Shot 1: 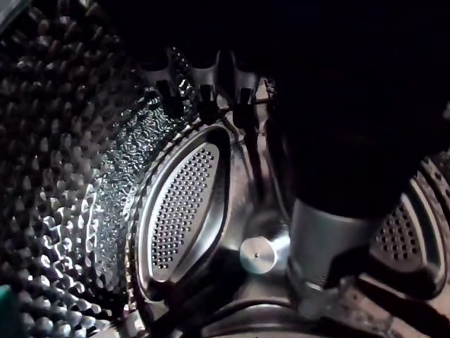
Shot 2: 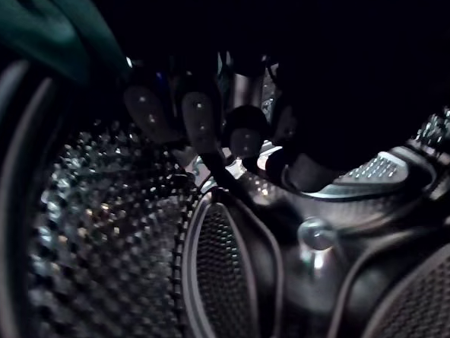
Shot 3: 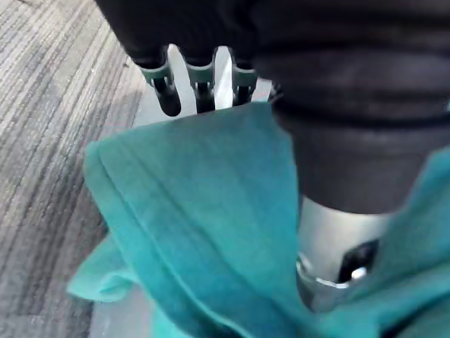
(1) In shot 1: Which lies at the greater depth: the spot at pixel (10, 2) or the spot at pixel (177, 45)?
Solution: spot at pixel (10, 2)
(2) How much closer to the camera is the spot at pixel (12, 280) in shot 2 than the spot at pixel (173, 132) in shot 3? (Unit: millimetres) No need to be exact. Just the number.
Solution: 83
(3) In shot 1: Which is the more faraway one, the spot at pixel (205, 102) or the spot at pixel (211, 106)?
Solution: spot at pixel (211, 106)
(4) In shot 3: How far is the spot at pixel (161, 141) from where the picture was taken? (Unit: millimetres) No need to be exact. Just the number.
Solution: 153
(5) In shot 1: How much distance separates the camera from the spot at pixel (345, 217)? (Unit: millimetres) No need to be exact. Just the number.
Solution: 60
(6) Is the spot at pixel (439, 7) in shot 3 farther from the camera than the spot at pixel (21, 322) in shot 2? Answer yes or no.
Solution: No.
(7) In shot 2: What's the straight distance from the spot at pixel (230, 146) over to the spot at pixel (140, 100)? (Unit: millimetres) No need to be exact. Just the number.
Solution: 41
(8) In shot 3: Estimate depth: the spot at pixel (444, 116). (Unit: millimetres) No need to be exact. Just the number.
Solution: 47
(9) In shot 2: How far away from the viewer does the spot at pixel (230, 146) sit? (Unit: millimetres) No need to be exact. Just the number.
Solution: 101
